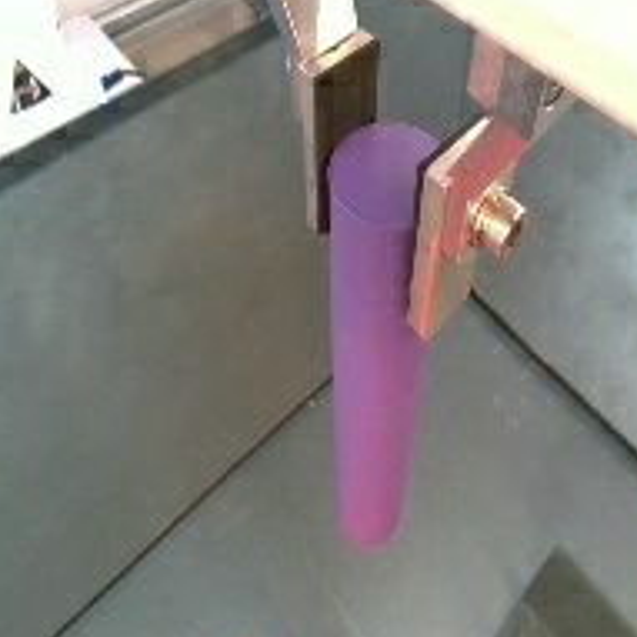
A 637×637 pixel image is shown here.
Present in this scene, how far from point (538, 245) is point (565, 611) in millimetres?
244

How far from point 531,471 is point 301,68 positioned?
0.366 metres

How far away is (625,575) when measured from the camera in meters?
0.379

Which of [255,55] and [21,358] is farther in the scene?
[255,55]

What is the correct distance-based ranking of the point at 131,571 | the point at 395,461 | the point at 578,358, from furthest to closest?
the point at 578,358 > the point at 131,571 > the point at 395,461

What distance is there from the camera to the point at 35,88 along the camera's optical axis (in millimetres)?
481

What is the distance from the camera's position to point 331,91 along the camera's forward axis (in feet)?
0.482

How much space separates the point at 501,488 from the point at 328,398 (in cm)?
15.7

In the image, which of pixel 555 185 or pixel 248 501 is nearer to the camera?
pixel 248 501

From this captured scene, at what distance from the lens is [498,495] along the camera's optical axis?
41.3 cm

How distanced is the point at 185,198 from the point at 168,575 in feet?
0.691

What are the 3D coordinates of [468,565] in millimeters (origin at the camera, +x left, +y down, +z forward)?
(-115, 142, 387)

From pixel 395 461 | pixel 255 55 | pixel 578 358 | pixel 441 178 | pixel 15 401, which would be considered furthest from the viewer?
pixel 578 358

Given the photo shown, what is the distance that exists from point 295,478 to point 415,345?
27.2 centimetres

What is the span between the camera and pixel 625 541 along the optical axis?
0.393m

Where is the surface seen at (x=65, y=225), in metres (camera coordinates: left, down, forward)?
(0.169, -0.046, 0.361)

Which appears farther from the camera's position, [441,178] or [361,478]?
[361,478]

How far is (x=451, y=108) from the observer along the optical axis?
0.516m

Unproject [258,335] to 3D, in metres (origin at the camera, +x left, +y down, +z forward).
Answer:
(0.048, 0.011, 0.428)

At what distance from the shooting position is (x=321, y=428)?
1.464ft

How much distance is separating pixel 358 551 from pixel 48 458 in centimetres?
22.5

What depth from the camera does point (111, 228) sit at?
0.374 metres

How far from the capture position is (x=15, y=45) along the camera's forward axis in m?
0.461
